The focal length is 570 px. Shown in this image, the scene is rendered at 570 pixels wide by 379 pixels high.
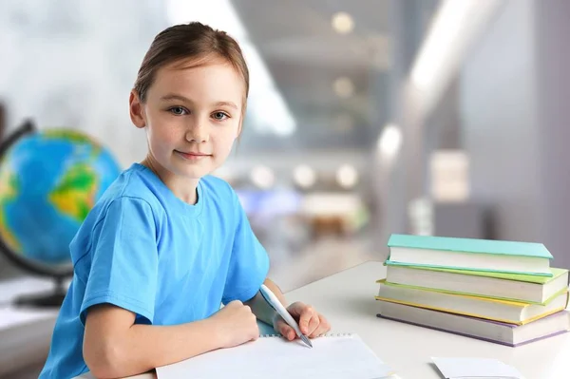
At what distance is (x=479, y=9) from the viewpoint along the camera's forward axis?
363 centimetres

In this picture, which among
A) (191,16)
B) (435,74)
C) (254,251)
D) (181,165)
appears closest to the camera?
(181,165)

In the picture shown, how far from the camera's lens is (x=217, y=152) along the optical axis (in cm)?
73

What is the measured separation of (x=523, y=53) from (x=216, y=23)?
1.89 m

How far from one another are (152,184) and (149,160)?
0.06 meters

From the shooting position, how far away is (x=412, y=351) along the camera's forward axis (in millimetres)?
653

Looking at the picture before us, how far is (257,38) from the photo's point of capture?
394 cm

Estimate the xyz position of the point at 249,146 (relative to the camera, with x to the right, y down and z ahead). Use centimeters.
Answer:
(-24, -29, 389)

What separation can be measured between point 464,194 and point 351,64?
1.18 m

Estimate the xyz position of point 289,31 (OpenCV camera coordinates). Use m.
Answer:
(0.03, -1.09, 3.94)

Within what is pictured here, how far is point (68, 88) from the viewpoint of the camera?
94.7 inches

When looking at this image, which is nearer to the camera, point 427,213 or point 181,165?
point 181,165

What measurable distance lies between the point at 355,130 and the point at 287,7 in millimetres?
964

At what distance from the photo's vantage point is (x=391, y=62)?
4.07 m

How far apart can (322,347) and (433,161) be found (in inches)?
147

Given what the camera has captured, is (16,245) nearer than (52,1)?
Yes

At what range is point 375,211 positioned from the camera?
3957 millimetres

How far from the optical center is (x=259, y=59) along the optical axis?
13.0ft

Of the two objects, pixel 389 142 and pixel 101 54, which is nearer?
pixel 101 54

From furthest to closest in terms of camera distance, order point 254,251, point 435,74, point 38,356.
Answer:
1. point 435,74
2. point 38,356
3. point 254,251

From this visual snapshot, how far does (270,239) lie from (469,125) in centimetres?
150

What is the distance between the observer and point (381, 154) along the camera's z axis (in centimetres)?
404

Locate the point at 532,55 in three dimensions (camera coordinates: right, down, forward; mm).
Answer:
(1145, -619, 2635)
